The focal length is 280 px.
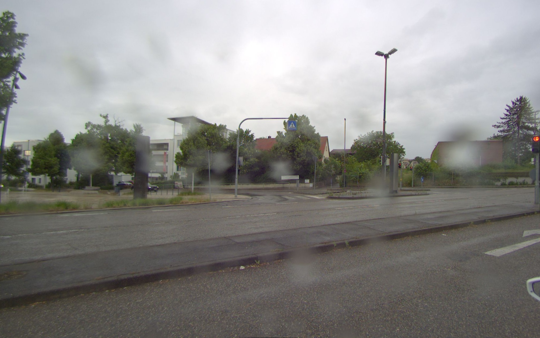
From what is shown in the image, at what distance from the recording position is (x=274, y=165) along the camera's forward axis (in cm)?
4737

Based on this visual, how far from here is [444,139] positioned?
71818 millimetres

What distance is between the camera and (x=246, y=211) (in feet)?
34.6

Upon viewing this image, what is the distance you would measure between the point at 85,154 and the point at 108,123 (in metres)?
25.8

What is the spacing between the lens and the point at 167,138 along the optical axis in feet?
253

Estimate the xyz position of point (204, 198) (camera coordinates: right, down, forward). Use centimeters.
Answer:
(-379, 150, 1560)

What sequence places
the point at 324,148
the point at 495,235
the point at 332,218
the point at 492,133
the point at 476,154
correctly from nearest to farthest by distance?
the point at 495,235, the point at 332,218, the point at 324,148, the point at 476,154, the point at 492,133

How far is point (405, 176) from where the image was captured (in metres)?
40.9

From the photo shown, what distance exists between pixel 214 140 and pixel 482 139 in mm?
64920

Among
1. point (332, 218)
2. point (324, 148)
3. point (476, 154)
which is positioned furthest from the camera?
point (476, 154)

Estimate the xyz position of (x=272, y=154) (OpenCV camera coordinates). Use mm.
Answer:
(138, -2818, 50405)

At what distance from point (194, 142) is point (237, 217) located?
66.0ft

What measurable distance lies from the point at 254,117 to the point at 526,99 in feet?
237

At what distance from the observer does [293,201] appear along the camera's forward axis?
1386 cm

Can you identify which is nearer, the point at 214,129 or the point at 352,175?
the point at 352,175

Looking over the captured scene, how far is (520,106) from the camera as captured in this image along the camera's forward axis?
63169 millimetres

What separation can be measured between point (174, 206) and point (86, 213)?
134 inches

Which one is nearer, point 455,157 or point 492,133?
point 455,157

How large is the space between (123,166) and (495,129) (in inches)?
3233

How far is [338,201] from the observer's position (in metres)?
14.1

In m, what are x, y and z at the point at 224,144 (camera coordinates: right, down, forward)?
(-8.16, -4.50, 47.99)

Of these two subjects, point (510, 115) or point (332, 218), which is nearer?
point (332, 218)

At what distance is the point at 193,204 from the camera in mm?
12627
